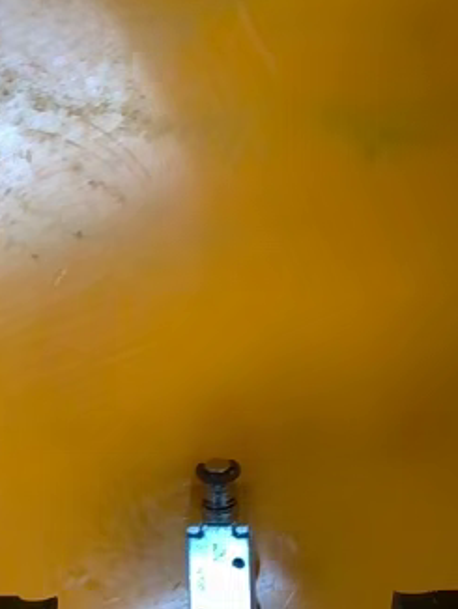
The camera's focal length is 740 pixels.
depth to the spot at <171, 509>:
13 cm
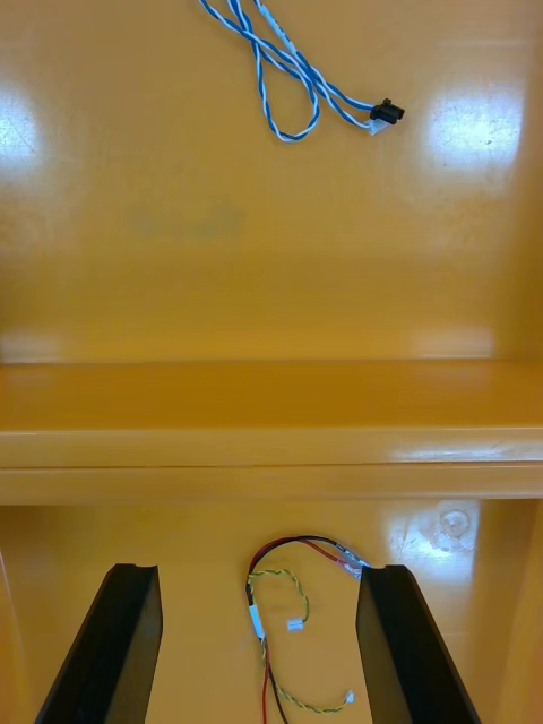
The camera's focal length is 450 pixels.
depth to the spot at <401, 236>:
20 cm
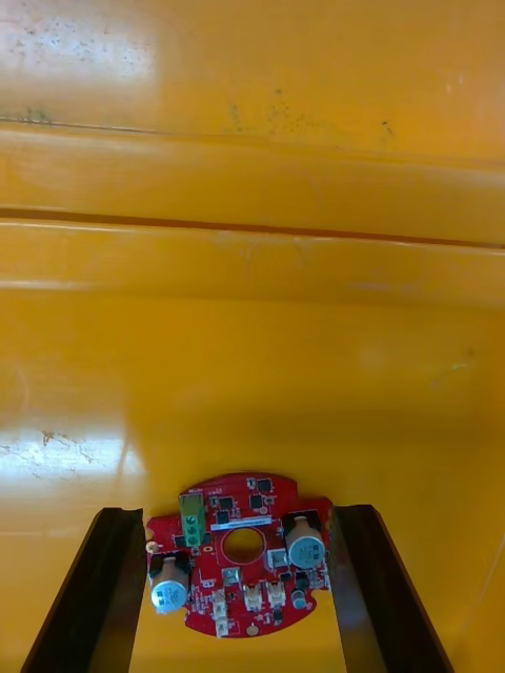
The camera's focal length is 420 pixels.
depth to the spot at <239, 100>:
13 cm
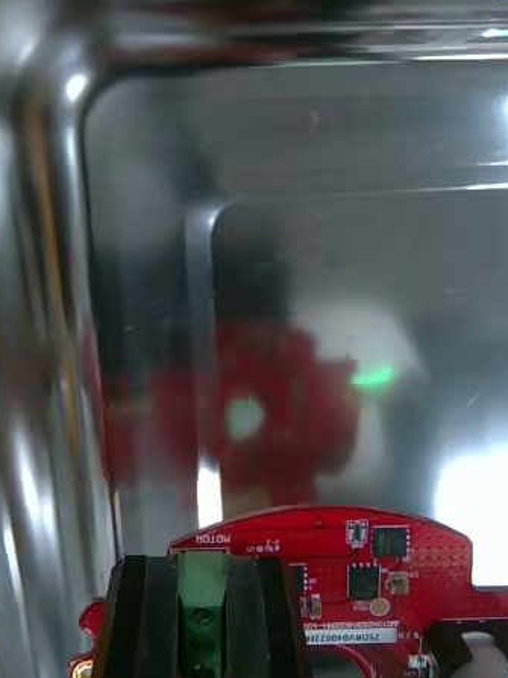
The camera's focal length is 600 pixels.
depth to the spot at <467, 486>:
17 cm
